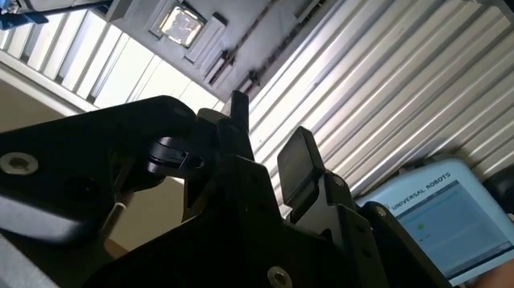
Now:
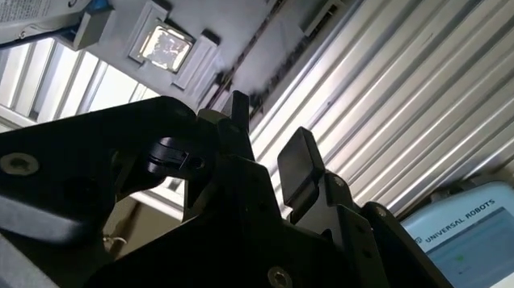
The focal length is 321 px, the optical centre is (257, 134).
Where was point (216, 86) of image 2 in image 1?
[221, 61]
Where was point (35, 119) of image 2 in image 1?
[60, 83]
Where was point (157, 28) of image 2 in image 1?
[176, 8]
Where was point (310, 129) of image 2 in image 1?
[299, 105]
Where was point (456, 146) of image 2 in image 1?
[421, 127]
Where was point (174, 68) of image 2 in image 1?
[187, 44]
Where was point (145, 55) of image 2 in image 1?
[163, 30]
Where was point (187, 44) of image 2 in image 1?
[199, 24]
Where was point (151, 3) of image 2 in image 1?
out of view
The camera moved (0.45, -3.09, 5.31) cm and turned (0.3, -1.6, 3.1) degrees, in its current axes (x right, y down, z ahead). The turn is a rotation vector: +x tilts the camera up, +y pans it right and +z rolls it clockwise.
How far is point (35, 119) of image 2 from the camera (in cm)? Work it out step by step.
Match in image 1: (60, 83)
Lens distortion: small
With the camera's turn undone = (60, 83) rotated by (-0.3, 1.6, -3.1) degrees = (70, 96)
Parallax in x = 70 − 35 = 35 px
Pixels from centre = 70 − 257 = -187 px
Depth = (focal length × move right − pixels from centre × move ahead) / parallax = (321 × 0.45 − (-187) × 5.31) / 35 = (144.45 − (-992.97)) / 35 = 1137.42 / 35 = 32.5 cm
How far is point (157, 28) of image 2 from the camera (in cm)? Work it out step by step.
Match in image 1: (176, 8)
Lens distortion: small
With the camera's turn undone = (176, 8) rotated by (-0.3, 1.6, -3.1) degrees = (179, 15)
Parallax in x = 179 − 157 = 22 px
Pixels from centre = 179 − 257 = -78 px
Depth = (focal length × move right − pixels from centre × move ahead) / parallax = (321 × 0.45 − (-78) × 5.31) / 22 = (144.45 − (-414.18)) / 22 = 558.63 / 22 = 25.4 cm
